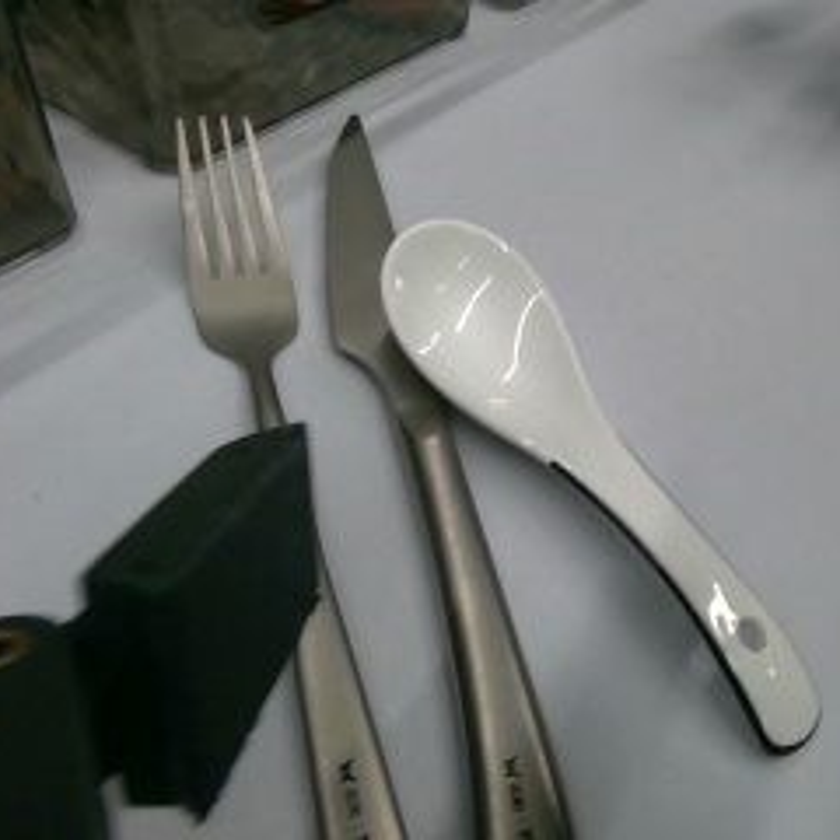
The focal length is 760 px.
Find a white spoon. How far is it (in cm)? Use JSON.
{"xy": [470, 306], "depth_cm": 17.6}
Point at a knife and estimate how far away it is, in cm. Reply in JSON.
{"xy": [509, 757], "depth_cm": 12.5}
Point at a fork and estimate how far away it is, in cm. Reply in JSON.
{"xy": [243, 295], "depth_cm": 18.4}
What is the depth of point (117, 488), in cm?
15.0
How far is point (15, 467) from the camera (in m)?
0.15
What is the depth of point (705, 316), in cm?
21.6
